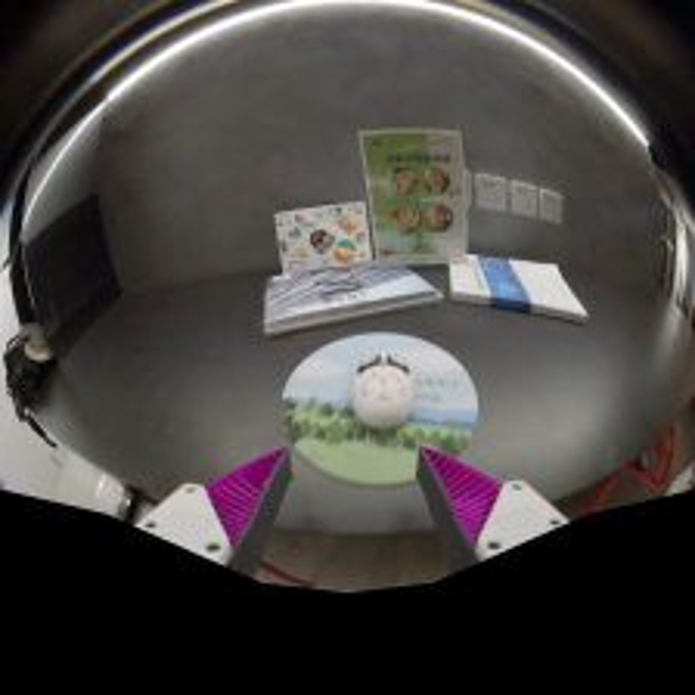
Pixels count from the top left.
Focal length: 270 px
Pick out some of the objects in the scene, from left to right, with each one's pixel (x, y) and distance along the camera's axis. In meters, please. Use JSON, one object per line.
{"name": "round landscape placemat", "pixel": [318, 420], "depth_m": 0.273}
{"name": "white illustrated card", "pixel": [318, 237], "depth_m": 0.593}
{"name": "striped book", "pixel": [376, 286], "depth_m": 0.496}
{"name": "white round figurine", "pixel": [383, 395], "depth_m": 0.253}
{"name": "green menu sign", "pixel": [417, 200], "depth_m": 0.498}
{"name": "white wall socket", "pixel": [491, 190], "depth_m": 0.516}
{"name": "white book", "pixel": [513, 283], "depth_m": 0.461}
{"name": "white wall socket", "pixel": [525, 200], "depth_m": 0.511}
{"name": "white wall socket", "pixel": [550, 203], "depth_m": 0.495}

